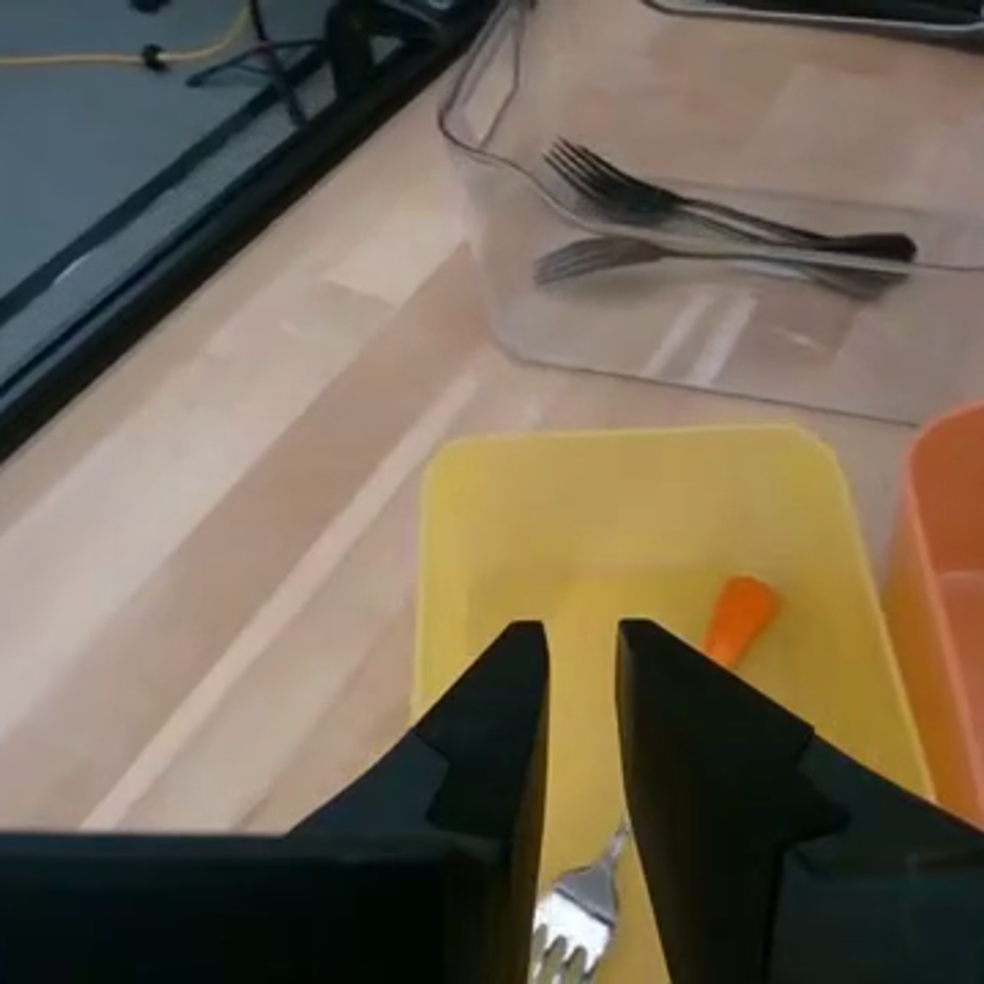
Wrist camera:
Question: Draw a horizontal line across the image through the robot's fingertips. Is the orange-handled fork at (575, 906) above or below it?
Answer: below

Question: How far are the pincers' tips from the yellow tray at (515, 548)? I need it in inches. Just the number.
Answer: 8.0

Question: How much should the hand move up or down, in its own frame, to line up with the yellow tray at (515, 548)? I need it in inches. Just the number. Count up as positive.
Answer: -2.6

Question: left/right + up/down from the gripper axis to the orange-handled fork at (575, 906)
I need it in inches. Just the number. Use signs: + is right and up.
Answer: [0.5, -5.2]

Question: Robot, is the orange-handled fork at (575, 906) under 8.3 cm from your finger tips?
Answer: no

